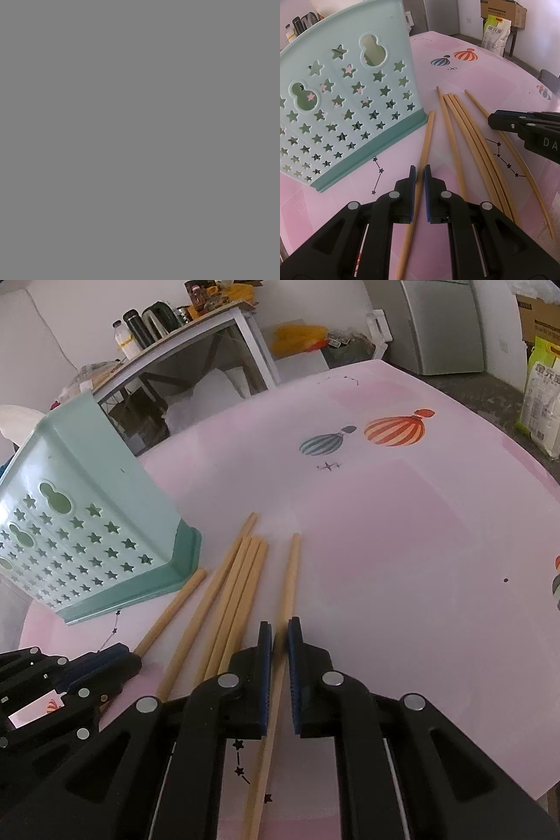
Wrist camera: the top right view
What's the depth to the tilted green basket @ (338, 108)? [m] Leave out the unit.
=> 0.092
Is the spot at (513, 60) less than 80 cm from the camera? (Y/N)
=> N
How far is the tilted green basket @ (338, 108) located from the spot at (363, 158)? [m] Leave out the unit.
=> 0.076
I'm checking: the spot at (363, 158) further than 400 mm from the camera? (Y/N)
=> N
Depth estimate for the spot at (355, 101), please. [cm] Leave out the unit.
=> 9.8
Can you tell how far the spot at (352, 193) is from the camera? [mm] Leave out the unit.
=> 137
